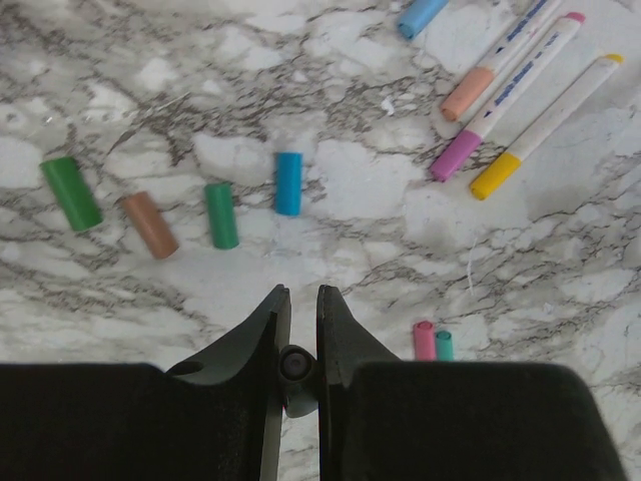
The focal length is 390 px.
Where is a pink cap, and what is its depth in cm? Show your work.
Pixel: (459, 150)
Endpoints: (435, 178), (474, 133)
Span in the image = √((474 − 435)² + (178 − 133)²) = 60 px
Real span ≈ 3.2 cm
Distance = focal length × real span / span in the image = 390 × 3.2 / 60 = 20.8 cm
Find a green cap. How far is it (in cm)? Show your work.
Pixel: (63, 175)
Endpoints: (55, 159), (89, 227)
Span in the image = √((89 − 55)² + (227 − 159)²) = 76 px
Real span ≈ 3.0 cm
Distance = focal length × real span / span in the image = 390 × 3.0 / 76 = 15.4 cm
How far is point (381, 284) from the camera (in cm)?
23.1
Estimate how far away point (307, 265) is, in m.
0.21
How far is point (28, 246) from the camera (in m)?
0.17
